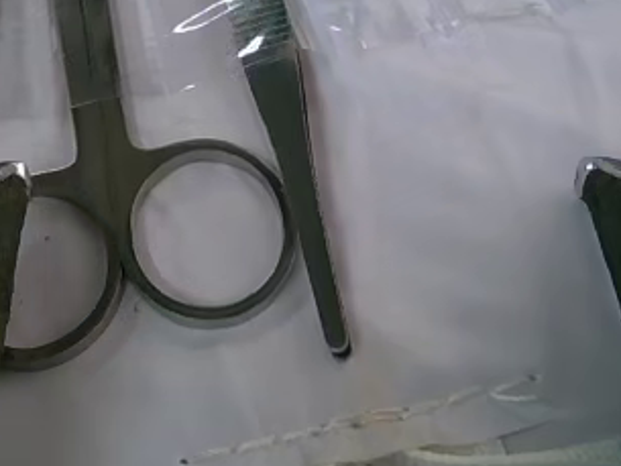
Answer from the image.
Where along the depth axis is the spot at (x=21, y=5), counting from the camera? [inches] 5.2 inches
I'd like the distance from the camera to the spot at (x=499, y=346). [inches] 3.9 inches
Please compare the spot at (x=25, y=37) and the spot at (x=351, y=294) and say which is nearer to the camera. The spot at (x=351, y=294)
